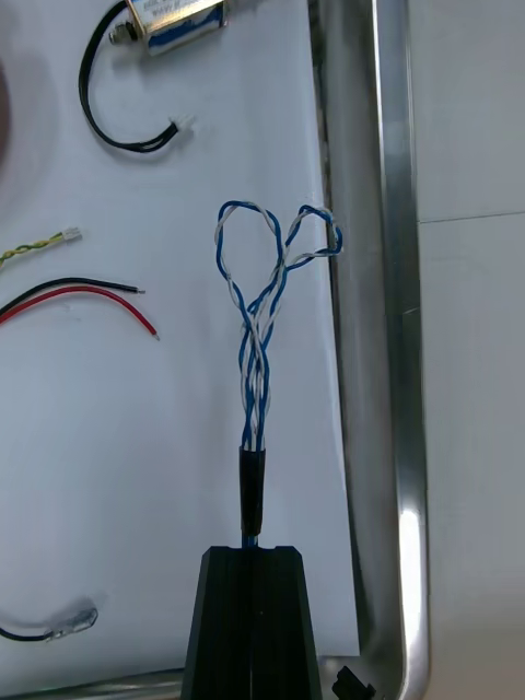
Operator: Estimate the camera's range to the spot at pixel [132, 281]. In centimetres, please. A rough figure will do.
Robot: Roughly 16 cm.
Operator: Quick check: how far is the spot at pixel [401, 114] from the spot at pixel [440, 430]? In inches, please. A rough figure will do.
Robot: Somewhere around 5 in.
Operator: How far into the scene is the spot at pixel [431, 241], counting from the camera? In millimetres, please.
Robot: 166 mm, roughly.
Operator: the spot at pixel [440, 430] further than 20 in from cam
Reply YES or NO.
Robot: NO
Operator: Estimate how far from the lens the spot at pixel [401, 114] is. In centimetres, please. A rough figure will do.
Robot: That's 13 cm.
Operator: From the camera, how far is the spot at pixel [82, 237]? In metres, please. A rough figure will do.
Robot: It's roughly 0.15 m from the lens.
